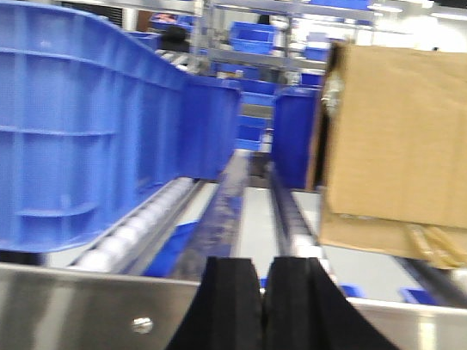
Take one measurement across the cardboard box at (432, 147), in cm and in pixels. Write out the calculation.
True size ≈ 19.7 cm
Edges: (423, 259), (440, 53)
Size in the image = sqrt((440 - 423)^2 + (259 - 53)^2) = 207 px
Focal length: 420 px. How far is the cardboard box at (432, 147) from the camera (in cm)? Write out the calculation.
Depth = focal length * true size / size in the image = 420 * 19.7 / 207 = 40.0 cm
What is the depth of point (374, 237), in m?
0.424
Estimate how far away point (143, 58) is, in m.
0.422
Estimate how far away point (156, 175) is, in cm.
56.5
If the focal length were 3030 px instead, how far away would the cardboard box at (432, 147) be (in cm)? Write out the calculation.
Depth = focal length * true size / size in the image = 3030 * 19.7 / 207 = 288.4 cm
